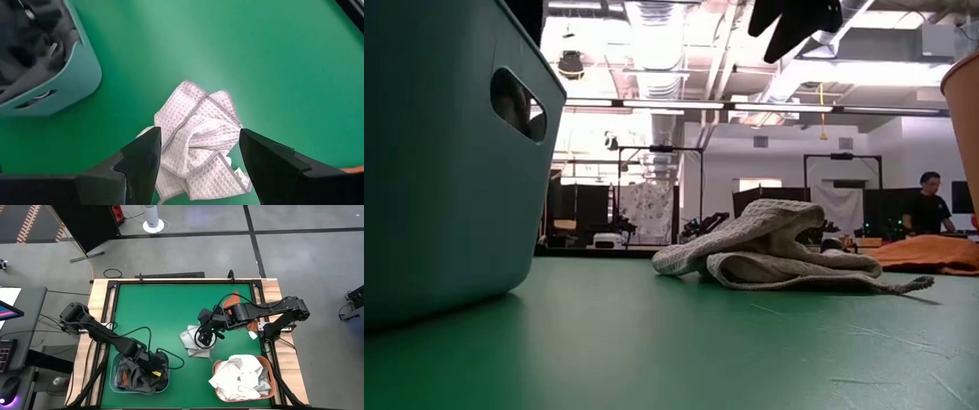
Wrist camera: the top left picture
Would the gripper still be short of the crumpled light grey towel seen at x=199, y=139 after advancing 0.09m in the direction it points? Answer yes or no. Yes
